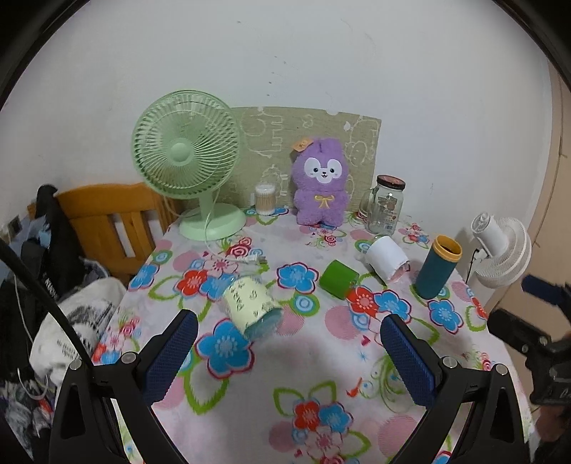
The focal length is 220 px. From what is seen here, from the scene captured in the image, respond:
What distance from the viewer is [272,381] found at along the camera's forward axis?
22.9 cm

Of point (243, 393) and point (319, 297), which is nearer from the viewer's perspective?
point (243, 393)

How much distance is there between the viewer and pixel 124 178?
1.704ft

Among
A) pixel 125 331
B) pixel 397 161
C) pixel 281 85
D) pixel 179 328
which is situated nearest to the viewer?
pixel 179 328

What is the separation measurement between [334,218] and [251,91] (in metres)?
0.383

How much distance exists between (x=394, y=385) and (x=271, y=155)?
1.819 feet

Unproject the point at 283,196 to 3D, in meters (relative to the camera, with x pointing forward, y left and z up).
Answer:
(0.602, 0.012, 0.148)

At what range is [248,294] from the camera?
0.262 m

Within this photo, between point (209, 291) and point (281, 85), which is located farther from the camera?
point (281, 85)

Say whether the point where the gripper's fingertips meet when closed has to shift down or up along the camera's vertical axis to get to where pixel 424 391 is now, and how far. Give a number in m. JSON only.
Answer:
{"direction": "down", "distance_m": 0.019}

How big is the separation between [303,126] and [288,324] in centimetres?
46.0

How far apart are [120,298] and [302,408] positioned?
0.564 m

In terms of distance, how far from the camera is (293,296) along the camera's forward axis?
0.347 m

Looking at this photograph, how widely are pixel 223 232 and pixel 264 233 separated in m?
0.094

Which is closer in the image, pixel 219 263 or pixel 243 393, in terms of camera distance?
pixel 243 393

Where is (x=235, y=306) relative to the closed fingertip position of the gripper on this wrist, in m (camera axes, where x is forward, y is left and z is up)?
(0.127, 0.064, -0.035)

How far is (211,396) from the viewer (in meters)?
0.205

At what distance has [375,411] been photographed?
19.1 centimetres

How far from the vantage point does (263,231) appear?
0.508 m

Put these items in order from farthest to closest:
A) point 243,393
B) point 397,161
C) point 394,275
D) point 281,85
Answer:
point 397,161 > point 281,85 > point 394,275 > point 243,393

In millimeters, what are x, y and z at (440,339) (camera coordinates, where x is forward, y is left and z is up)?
(266, -243, -143)

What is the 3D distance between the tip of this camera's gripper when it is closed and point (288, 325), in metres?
0.185

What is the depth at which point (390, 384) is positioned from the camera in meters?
0.218

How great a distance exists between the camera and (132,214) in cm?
56.2

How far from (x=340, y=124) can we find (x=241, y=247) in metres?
0.396

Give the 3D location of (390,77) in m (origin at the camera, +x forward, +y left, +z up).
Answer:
(0.399, -0.271, 0.453)

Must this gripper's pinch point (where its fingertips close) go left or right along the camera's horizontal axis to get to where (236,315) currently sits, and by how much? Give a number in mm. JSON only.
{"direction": "left", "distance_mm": 62}
